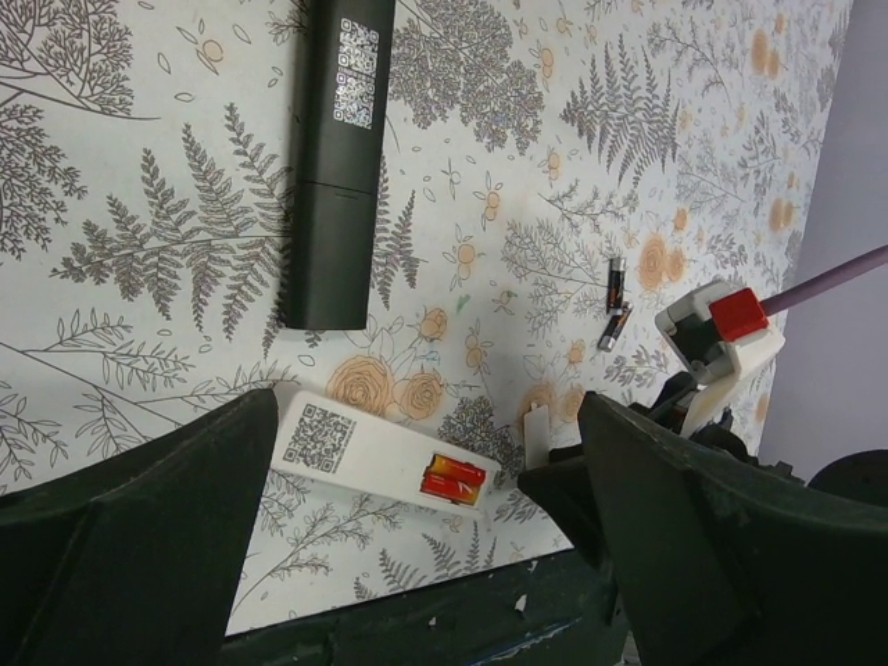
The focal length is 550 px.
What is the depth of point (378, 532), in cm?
29.3
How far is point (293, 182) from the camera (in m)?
0.231
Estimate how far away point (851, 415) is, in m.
0.669
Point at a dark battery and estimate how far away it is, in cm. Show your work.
Pixel: (618, 262)
Endpoints: (614, 314), (617, 257)
Span in pixels = √((617 - 614)² + (314 - 257)²) = 57 px
Real span ≈ 4.2 cm
Depth = focal length × real span / span in pixels = 550 × 4.2 / 57 = 40.5 cm
